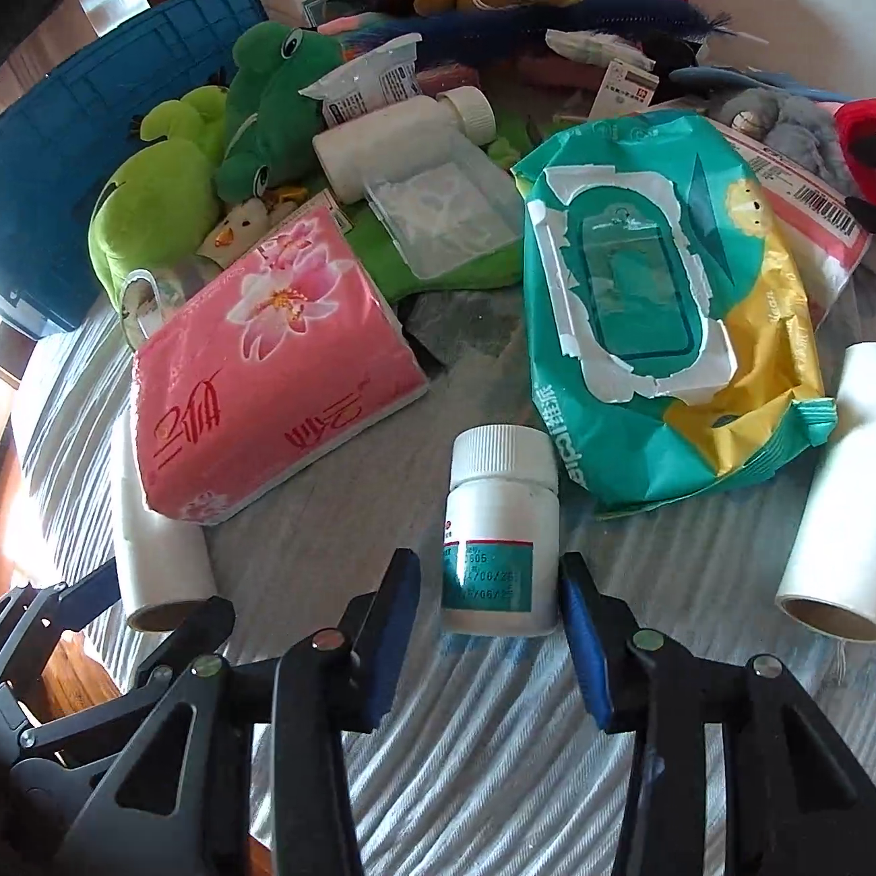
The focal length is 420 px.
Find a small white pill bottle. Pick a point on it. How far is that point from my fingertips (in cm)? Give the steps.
Where the fingertips would meet: pixel (487, 570), depth ≈ 12.9 cm
Small white pill bottle: pixel (501, 533), depth ≈ 10.7 cm
Forward = object depth − fingertip depth = 10.7 − 12.9 = -2.2 cm
Right of the fingertips ≈ 0.4 cm
Down from the fingertips ≈ -1.6 cm
Total distance = √(forward² + right² + down²) = √((-2.2)² + 0.4² + (-1.6)²) = 2.7 cm
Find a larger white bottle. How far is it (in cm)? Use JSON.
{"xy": [391, 144], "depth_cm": 17.4}
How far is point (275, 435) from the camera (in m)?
0.124
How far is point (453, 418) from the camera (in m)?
0.157
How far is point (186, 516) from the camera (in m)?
0.130
